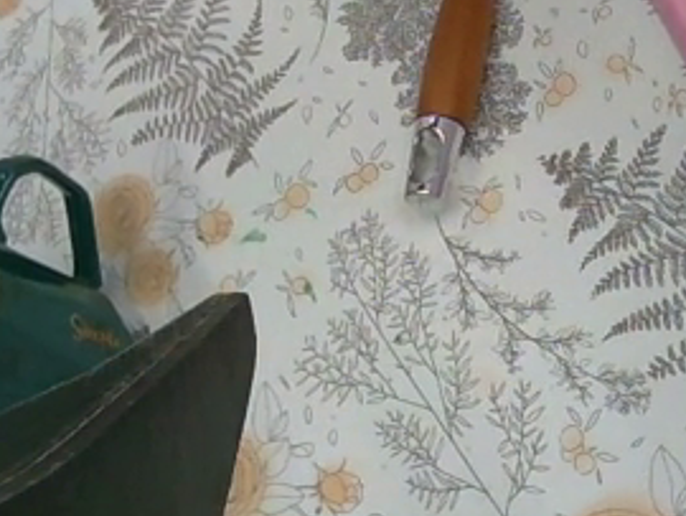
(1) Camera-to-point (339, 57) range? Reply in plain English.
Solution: Depth: 18.8 in.
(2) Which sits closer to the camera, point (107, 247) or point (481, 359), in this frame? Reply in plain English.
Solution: The closer one is point (481, 359).
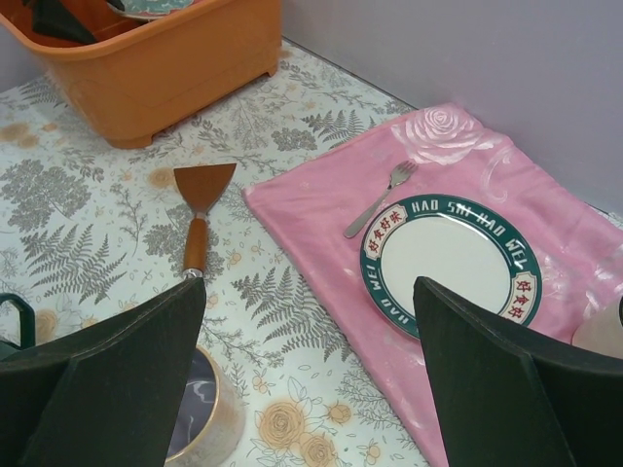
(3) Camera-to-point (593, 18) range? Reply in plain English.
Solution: Depth: 16.1 in.
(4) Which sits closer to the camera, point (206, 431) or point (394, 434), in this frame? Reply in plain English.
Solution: The closer one is point (206, 431).
